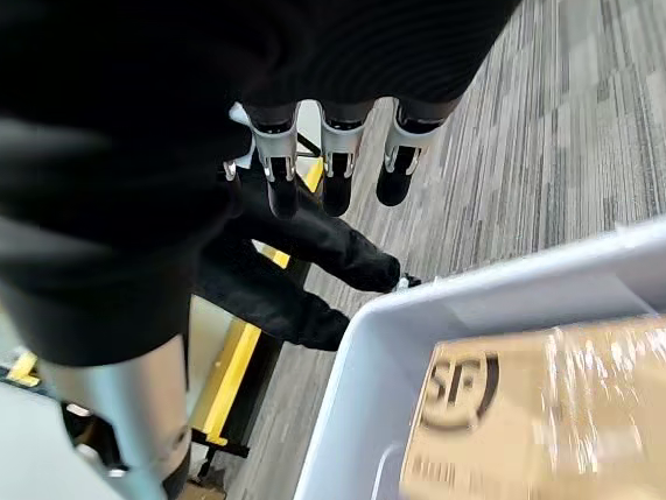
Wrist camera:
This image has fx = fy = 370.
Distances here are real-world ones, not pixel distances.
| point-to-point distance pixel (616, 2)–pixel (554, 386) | 118.5 cm |
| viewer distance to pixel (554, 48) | 108.8 cm |
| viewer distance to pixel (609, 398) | 19.8 cm |
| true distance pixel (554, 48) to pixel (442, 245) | 62.9 cm |
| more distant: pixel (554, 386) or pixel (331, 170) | pixel (554, 386) |
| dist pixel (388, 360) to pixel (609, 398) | 17.7 cm |
